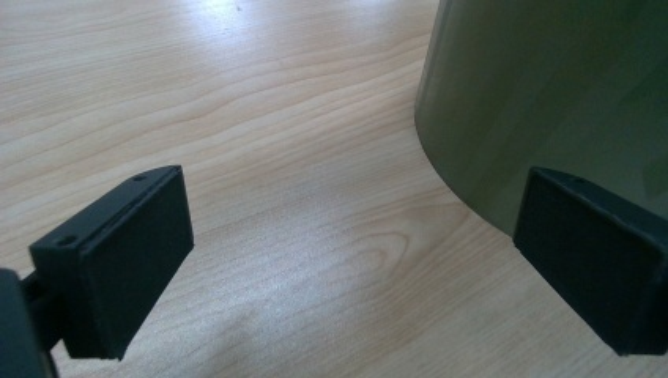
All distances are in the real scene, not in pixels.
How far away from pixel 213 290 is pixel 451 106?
0.413 ft

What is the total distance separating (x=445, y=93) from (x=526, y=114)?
5.2cm

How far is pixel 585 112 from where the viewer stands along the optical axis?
10.6 cm

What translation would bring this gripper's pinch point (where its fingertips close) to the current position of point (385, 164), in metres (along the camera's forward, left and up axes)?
(0.070, -0.022, 0.008)

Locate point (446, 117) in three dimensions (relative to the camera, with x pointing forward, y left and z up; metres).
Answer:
(0.156, -0.051, 0.033)

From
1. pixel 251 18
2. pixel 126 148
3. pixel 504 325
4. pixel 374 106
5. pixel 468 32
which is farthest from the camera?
pixel 251 18

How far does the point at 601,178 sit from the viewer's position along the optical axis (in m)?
0.101

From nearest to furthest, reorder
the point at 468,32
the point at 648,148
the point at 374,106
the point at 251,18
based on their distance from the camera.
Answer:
1. the point at 648,148
2. the point at 468,32
3. the point at 374,106
4. the point at 251,18

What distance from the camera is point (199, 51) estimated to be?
0.719 ft

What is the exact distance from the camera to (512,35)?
96 mm

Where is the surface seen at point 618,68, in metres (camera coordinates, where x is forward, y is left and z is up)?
(0.094, -0.079, 0.034)

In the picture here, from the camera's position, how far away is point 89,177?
0.159 meters

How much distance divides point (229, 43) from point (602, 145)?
0.700 ft

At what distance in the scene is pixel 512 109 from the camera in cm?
11.3

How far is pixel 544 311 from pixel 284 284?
107 mm

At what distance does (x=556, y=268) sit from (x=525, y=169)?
0.052 m

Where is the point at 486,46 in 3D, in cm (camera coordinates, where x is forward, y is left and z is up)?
(10.6, -4.8, 4.5)

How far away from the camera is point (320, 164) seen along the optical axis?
17.4 cm

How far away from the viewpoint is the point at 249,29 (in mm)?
238

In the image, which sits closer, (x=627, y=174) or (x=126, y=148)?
(x=627, y=174)

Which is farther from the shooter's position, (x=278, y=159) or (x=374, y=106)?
(x=374, y=106)

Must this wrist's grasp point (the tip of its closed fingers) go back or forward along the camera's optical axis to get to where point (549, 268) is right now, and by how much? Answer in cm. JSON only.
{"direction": "back", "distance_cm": 2.7}

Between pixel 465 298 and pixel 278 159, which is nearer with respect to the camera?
pixel 465 298

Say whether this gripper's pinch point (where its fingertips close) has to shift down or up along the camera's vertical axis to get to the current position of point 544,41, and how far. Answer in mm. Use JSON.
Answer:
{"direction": "up", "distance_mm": 35}

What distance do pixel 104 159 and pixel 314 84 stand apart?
0.120 meters

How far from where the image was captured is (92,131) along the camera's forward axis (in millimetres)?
175

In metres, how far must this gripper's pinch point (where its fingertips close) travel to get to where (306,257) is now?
0.052
